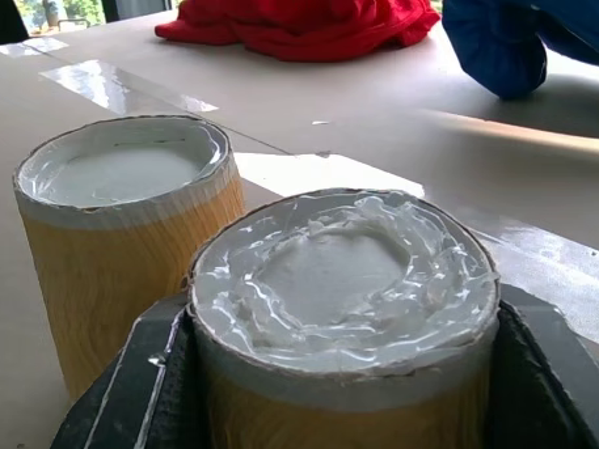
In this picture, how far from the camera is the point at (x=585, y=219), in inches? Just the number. 9.9
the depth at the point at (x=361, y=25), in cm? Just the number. 46.5
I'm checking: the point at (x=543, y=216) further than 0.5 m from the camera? no
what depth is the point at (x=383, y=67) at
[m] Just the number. 0.463
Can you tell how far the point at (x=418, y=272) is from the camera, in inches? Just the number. 3.3
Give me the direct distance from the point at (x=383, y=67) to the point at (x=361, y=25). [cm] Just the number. 4.3
